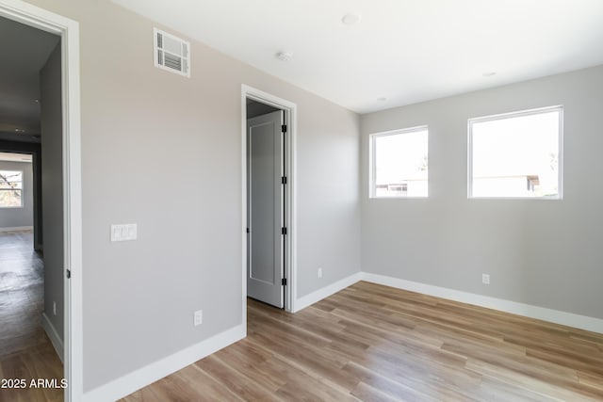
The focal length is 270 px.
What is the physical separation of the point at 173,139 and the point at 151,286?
1185 mm

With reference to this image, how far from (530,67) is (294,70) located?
99.4 inches

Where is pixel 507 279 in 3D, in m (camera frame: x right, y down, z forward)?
(2.56, 0.97, 3.40)

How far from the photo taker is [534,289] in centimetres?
323

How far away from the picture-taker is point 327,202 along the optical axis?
3.96 metres

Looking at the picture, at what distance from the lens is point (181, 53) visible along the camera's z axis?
7.48ft

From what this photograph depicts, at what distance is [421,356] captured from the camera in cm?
248

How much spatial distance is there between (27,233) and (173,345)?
1188 cm

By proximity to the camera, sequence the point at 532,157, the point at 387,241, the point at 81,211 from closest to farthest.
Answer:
1. the point at 81,211
2. the point at 532,157
3. the point at 387,241

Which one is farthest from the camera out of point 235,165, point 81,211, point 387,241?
point 387,241

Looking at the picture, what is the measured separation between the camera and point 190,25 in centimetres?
219

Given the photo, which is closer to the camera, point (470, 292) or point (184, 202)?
point (184, 202)

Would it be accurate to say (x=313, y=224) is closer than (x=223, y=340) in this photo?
No

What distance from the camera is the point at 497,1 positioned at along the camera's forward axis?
6.23ft

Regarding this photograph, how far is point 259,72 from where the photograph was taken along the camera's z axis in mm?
2961

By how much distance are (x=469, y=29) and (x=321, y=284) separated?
128 inches

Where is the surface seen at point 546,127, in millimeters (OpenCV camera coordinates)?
(2909, -871, 3236)

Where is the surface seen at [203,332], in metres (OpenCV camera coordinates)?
(-0.89, 1.19, 2.47)

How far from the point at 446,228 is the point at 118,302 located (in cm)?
388

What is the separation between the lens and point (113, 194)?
1925 millimetres

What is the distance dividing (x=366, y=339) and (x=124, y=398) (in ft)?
6.85

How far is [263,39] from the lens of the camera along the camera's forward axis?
2.38 m
